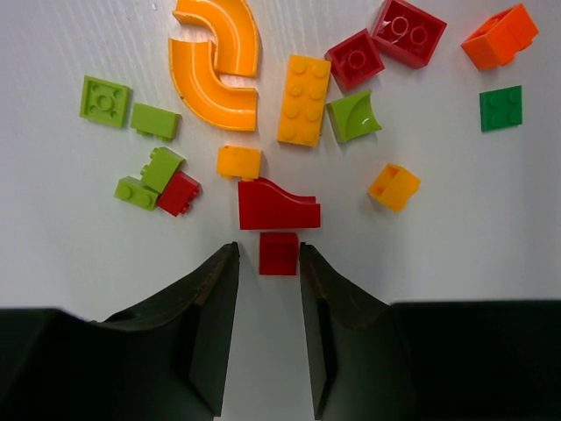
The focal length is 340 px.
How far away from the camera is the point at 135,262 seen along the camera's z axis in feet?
0.492

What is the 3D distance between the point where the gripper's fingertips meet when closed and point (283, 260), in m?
0.008

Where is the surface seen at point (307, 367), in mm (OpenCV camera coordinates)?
(11, 77, 167)

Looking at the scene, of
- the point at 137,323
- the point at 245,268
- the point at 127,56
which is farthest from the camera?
the point at 245,268

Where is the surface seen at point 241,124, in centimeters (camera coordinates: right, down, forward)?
(-1.6, -3.4, 13.3)

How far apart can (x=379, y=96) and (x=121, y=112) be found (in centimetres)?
10.2

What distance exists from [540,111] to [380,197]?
0.078 m

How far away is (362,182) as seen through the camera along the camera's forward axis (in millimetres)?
146

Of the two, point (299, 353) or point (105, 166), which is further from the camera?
point (299, 353)

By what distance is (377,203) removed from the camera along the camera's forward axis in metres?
0.148

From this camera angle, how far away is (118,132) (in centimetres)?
13.6

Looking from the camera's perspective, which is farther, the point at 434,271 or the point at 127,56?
the point at 434,271

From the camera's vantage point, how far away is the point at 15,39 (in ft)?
0.415

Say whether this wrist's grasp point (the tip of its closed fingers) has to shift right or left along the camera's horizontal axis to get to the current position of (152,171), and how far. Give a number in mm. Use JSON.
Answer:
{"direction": "left", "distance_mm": 45}

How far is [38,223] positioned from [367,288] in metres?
0.147

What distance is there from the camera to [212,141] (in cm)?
13.9

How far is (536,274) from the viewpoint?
0.160 meters

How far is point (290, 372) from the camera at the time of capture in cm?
16.7

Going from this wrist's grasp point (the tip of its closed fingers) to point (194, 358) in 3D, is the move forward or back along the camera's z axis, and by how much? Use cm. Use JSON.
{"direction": "back", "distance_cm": 6.9}

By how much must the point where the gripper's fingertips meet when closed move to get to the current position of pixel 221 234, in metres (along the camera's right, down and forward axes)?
(-0.020, -0.008, -0.001)

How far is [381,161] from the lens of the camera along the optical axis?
144mm

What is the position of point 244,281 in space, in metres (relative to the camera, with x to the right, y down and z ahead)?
(-0.018, 0.032, 0.155)

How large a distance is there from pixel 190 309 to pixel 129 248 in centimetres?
8.1

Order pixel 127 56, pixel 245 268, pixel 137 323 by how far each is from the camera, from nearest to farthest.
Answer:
pixel 137 323 < pixel 127 56 < pixel 245 268

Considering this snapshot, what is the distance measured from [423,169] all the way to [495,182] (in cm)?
3.3
